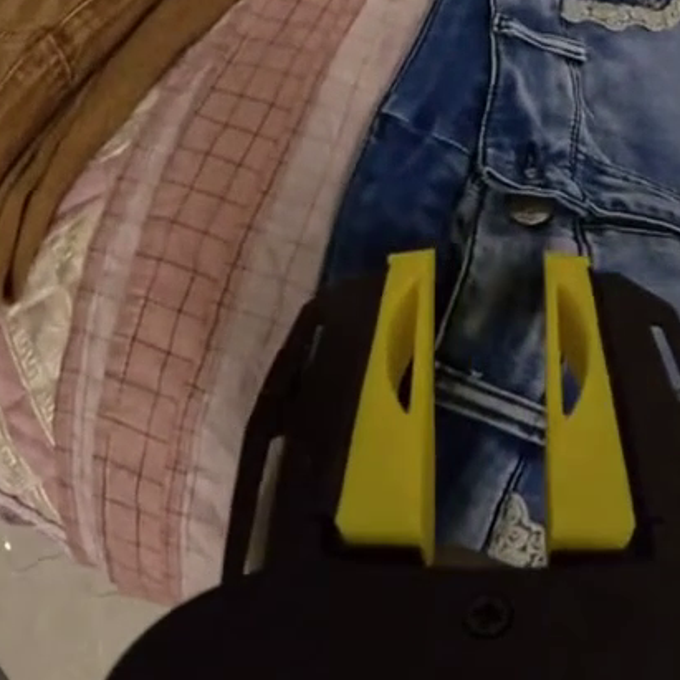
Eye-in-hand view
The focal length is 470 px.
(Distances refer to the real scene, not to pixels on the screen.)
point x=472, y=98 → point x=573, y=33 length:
0.139 m
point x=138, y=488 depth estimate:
0.261 m
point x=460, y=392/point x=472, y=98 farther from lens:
point x=472, y=98
